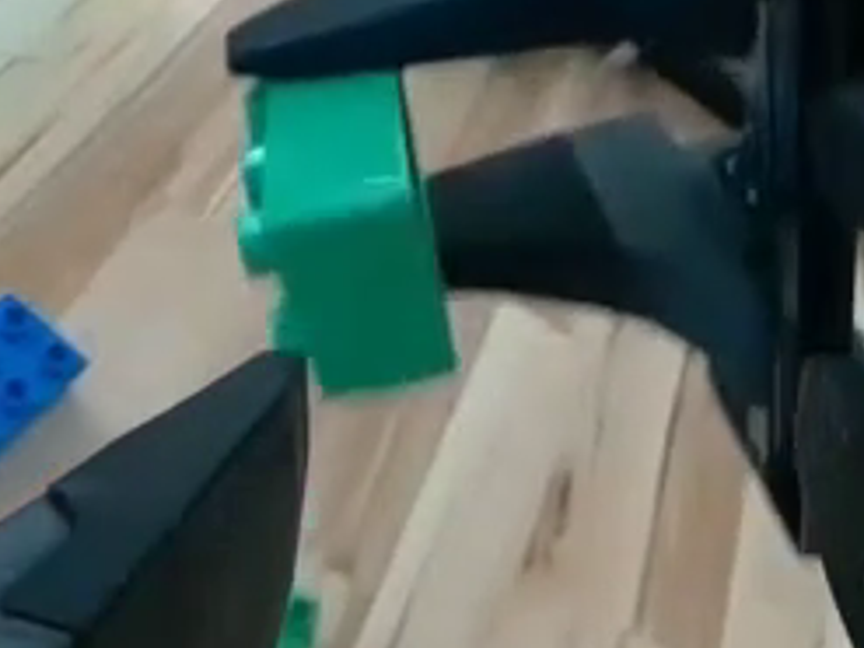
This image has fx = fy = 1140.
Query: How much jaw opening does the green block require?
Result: 2.4 cm.
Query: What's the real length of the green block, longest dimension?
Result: 4.3 cm.
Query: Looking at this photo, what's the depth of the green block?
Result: 13.7 cm.
